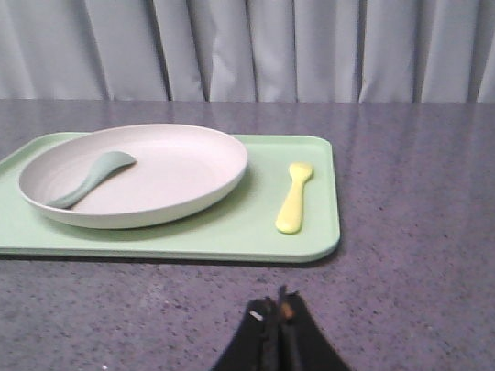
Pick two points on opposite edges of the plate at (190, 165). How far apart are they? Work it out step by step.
Physical size: about 21.4 cm
Edge pixels: (21, 190), (246, 162)
Apparent size = sqrt((246 - 21)^2 + (190 - 162)^2) = 227 px
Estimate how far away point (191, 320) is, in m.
0.305
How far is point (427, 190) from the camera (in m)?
0.466
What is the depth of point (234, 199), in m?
0.452
